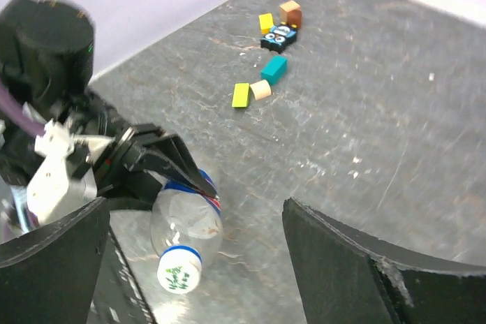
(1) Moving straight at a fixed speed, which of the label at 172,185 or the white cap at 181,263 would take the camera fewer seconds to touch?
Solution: the white cap
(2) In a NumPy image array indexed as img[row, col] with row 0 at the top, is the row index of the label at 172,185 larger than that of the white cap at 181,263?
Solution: no
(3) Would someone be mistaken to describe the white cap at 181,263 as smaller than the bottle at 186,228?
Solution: no
